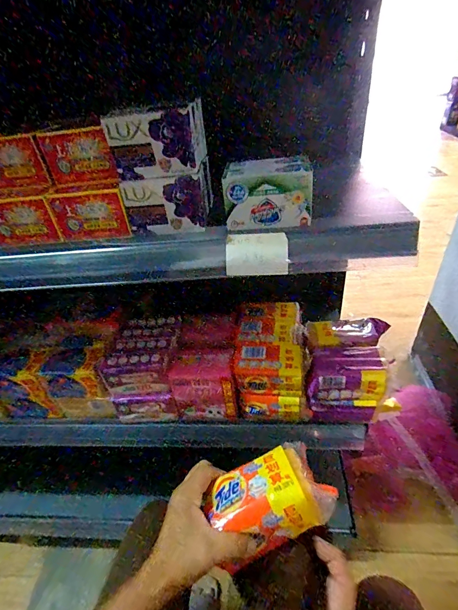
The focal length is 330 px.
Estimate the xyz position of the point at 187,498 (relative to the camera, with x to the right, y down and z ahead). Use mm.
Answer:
(-41, 195, 337)

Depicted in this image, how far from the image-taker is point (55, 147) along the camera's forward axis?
0.38 m

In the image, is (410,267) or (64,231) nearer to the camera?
(64,231)

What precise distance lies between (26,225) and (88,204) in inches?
3.39

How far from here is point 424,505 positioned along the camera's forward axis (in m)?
0.83

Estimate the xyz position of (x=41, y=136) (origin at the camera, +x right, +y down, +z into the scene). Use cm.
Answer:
(-20.9, -18.8, 37.3)

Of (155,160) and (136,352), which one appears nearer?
(155,160)

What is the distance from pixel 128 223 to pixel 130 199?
0.096ft

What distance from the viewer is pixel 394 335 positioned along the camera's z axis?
4.493 ft

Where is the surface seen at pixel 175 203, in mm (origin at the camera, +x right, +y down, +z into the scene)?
(-60, -114, 377)

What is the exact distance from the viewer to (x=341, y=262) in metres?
0.38

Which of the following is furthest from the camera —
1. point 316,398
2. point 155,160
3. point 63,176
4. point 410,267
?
point 410,267

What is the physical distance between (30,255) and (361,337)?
50.8 centimetres

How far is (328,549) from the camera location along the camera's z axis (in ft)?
1.15

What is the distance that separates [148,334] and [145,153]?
1.100 feet

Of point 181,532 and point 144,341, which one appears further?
point 144,341

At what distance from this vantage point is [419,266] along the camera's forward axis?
4.788 ft

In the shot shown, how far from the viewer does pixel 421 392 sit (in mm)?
1030

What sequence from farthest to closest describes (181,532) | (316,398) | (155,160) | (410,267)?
(410,267)
(316,398)
(155,160)
(181,532)

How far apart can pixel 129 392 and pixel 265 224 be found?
37.6 centimetres

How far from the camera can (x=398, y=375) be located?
1.21 m

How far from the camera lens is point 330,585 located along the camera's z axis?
0.33 metres

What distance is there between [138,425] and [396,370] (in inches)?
39.58
